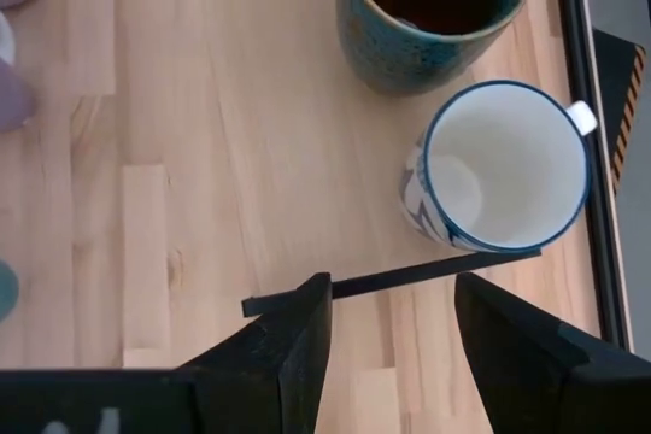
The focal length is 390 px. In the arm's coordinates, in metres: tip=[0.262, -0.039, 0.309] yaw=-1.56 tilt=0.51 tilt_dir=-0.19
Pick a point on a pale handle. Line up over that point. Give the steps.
Pale handle: at (579, 112)
Going straight down, the gripper lands at: (353, 279)
Gap right in the picture: about 0.116 m
Gap up in the picture: about 0.091 m
Picture right, in the arm's axes = (cos(yaw), sin(yaw)) = (cos(-1.56), sin(-1.56)) = (0.011, -1.000)
Picture up, in the arm's axes = (-sin(yaw), cos(yaw)) = (1.000, 0.011)
Move = gap right * picture right + gap up * picture up = 0.116 * (0.011, -1.000) + 0.091 * (1.000, 0.011) = (0.092, -0.115) m
Goal = tip + move = (0.262, -0.039) + (0.092, -0.115) = (0.354, -0.154) m
Length of the move = sqrt(0.092^2 + (-0.115)^2) = 0.147 m
Lined up before moving (within 0.02 m)? 0.147 >= 0.02, so no
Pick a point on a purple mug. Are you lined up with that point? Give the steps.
Purple mug: at (6, 101)
Going straight down, the gripper lands at: (353, 279)
Gap right in the picture: about -0.314 m
Gap up in the picture: about 0.161 m
Picture right, in the arm's axes = (cos(yaw), sin(yaw)) = (cos(-1.56), sin(-1.56)) = (0.011, -1.000)
Picture up, in the arm's axes = (-sin(yaw), cos(yaw)) = (1.000, 0.011)
Move = gap right * picture right + gap up * picture up = -0.314 * (0.011, -1.000) + 0.161 * (1.000, 0.011) = (0.158, 0.316) m
Goal = tip + move = (0.262, -0.039) + (0.158, 0.316) = (0.420, 0.277) m
Length of the move = sqrt(0.158^2 + 0.316^2) = 0.353 m
Lined up (within 0.02 m)? 0.353 >= 0.02, so no
